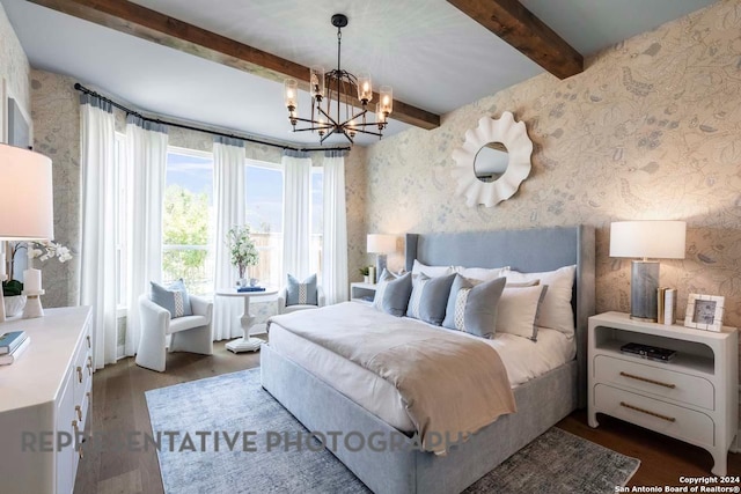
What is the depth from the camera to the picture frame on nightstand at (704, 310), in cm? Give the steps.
Opposite edges: (686, 310), (723, 314)
Actual size across the view: about 23.0 cm
Size in the image = sqrt((723 - 686)^2 + (314 - 310)^2) = 37 px
Focal length: about 350 px
Distance = focal length * actual size / size in the image = 350 * 23.0 / 37 = 217.6 cm
